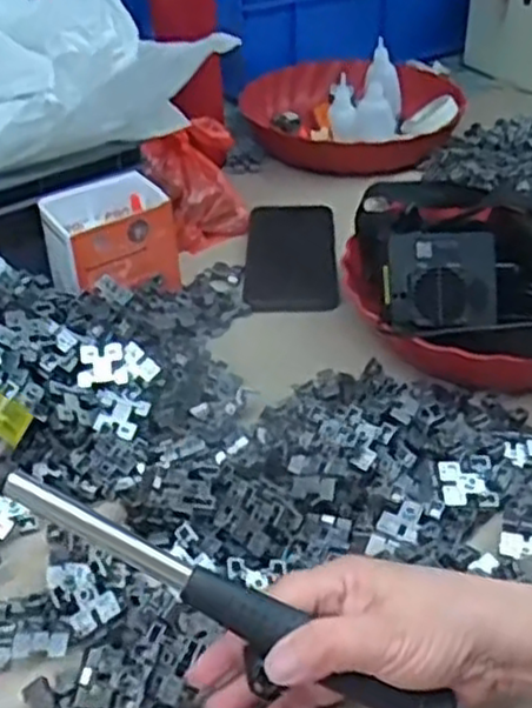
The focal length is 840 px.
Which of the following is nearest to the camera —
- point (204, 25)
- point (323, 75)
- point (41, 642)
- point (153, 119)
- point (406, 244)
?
point (41, 642)

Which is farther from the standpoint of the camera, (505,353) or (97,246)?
(97,246)

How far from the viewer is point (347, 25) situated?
1192mm

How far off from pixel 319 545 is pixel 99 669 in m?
0.136

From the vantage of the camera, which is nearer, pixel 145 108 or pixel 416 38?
pixel 145 108

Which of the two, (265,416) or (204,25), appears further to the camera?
(204,25)

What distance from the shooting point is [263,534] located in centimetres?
45.7

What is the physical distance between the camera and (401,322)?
586mm

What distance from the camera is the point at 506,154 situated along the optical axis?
2.842ft

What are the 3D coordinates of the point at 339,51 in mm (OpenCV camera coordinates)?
(108, -442, 1226)

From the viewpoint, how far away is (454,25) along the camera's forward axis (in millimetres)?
1191

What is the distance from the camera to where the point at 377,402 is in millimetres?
532

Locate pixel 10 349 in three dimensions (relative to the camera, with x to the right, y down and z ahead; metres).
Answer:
(-0.166, -0.003, 0.551)

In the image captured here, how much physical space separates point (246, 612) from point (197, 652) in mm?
48

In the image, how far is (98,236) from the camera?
0.626 m

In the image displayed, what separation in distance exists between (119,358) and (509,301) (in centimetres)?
28.6

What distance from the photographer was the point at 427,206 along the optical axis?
695mm

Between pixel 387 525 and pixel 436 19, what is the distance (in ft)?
3.044

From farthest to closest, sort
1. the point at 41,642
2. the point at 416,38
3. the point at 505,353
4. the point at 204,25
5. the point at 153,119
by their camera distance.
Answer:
1. the point at 416,38
2. the point at 204,25
3. the point at 153,119
4. the point at 505,353
5. the point at 41,642

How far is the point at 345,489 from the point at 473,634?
14.7cm

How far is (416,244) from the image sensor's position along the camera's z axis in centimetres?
59.8

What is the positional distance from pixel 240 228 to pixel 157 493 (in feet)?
1.214

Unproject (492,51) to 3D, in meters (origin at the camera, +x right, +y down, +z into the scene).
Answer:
(0.305, -0.407, 1.121)
